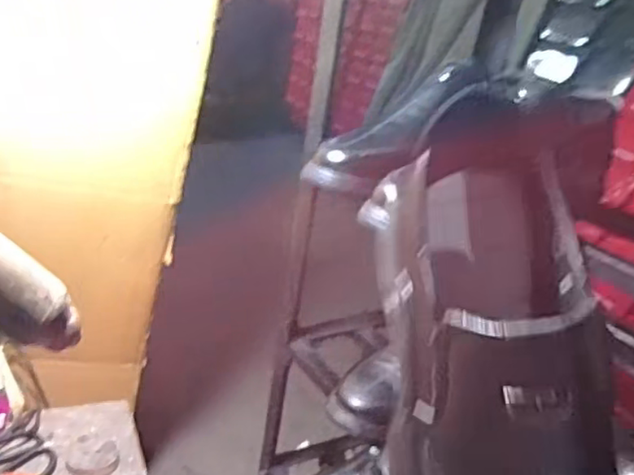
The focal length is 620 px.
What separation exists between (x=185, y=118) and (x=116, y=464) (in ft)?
1.592

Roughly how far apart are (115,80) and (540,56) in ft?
5.957

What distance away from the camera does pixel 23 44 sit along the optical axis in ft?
2.458

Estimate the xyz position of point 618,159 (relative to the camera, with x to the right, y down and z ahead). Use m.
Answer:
(0.754, -0.182, 1.839)

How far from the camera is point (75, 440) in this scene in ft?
2.644

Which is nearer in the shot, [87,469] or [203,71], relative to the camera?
[87,469]

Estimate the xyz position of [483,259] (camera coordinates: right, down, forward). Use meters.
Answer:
(0.089, 0.015, 0.376)

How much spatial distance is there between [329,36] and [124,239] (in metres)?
0.408

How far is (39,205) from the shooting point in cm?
79.1

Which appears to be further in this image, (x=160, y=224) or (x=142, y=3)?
(x=160, y=224)

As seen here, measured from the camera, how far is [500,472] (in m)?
0.281

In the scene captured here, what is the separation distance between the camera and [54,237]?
81.7 cm

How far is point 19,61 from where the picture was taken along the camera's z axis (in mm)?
751

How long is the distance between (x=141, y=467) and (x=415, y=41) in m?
2.400

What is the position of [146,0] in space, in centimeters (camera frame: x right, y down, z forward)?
(-22.0, -29.2, 79.6)

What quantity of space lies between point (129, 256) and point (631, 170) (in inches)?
55.93

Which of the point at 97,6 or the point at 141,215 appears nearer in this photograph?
the point at 97,6

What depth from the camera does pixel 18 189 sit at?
77.2 cm

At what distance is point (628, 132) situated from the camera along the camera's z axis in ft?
6.050

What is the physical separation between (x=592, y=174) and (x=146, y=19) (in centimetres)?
54.0

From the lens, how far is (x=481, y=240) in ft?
1.245
